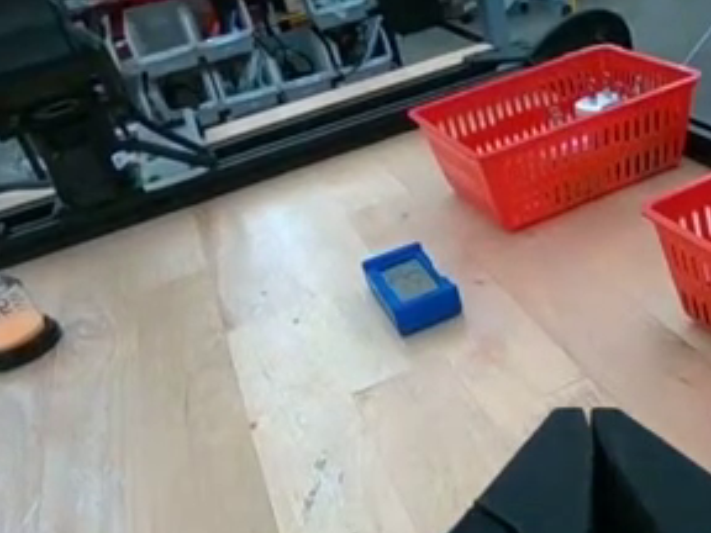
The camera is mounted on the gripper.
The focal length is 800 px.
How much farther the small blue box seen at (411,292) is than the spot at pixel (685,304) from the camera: 7.5 cm.
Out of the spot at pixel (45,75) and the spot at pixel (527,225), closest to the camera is the spot at pixel (527,225).
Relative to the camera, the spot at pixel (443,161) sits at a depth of 52.3 cm.
